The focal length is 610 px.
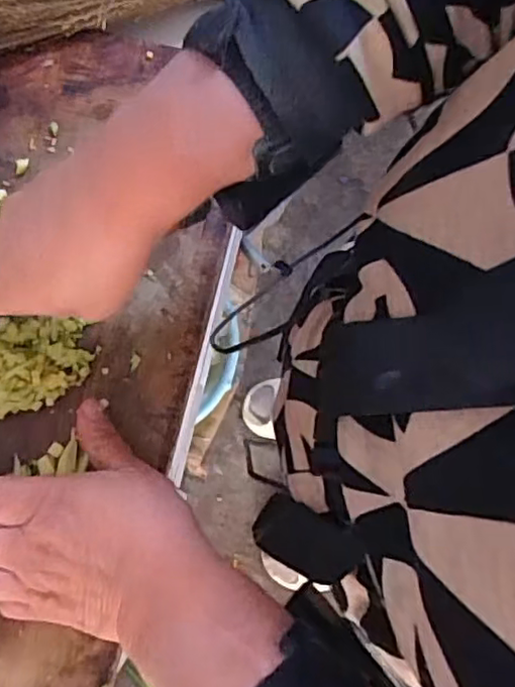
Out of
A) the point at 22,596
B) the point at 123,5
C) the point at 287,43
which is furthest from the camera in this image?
the point at 123,5

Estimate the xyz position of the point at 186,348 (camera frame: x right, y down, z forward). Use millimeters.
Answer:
(-46, 0, 391)

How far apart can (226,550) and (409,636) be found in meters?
0.983

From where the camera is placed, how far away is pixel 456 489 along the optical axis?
0.230 m

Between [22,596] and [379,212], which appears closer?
[379,212]

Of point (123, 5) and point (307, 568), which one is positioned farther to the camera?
point (123, 5)

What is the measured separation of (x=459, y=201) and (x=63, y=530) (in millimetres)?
240

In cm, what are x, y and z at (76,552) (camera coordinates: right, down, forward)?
(-8.9, 9.8, 31.3)

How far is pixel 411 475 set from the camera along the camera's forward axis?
0.808ft

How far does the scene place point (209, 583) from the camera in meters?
0.302

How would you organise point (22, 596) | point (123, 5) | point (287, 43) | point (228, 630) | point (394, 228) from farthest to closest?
point (123, 5) > point (22, 596) > point (228, 630) > point (394, 228) > point (287, 43)

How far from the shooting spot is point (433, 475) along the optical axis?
23.8 cm

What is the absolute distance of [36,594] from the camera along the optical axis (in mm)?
325

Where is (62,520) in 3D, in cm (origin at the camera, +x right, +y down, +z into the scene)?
(-9.9, 8.5, 31.8)

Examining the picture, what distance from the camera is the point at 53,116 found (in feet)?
1.373

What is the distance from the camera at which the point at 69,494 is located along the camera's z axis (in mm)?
326

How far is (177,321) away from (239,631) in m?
0.181

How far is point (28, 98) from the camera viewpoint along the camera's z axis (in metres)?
0.420

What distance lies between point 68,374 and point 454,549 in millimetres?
244

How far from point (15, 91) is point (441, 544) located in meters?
0.399

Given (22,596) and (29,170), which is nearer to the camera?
(22,596)

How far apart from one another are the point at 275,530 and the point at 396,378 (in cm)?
15.6

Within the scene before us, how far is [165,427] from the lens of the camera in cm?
38.2
